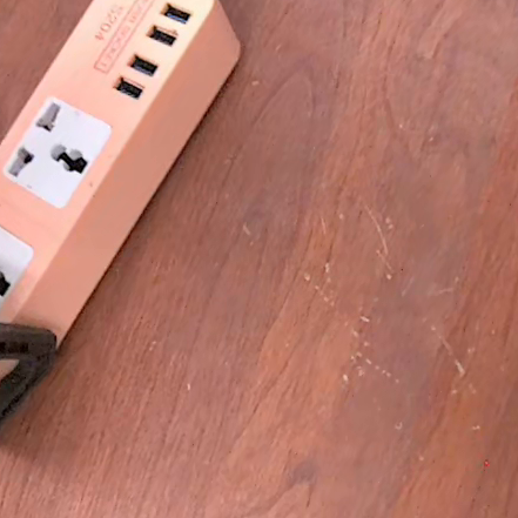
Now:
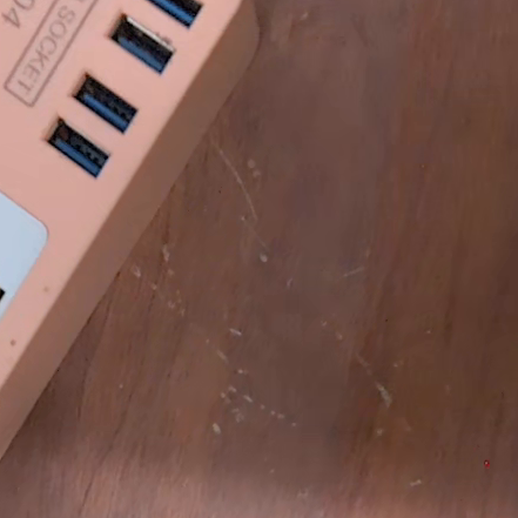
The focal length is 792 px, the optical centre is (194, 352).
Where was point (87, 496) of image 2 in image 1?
[255, 412]
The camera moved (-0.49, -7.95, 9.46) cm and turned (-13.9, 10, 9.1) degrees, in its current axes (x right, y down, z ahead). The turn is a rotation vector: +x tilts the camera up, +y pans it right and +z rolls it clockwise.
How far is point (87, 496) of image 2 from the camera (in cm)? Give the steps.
Match in image 1: (255, 412)
Lens distortion: small, but non-square pixels can throw off triangulation
Estimated depth ~ 18.4 cm
